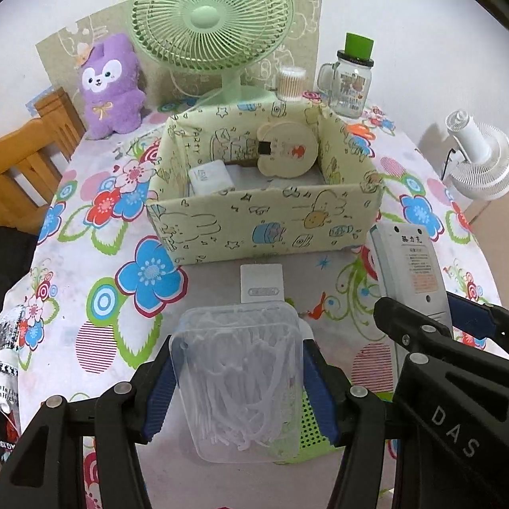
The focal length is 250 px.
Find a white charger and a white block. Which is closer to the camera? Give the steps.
White charger: at (262, 285), depth ≈ 21.9 cm
White block: at (210, 177), depth ≈ 26.3 cm
Compare the depths: 21.9 < 26.3
Closer: white charger
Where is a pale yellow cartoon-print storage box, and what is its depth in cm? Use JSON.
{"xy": [264, 227], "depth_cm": 20.1}
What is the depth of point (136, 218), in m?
0.290
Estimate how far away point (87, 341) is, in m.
0.226
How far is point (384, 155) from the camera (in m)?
0.331
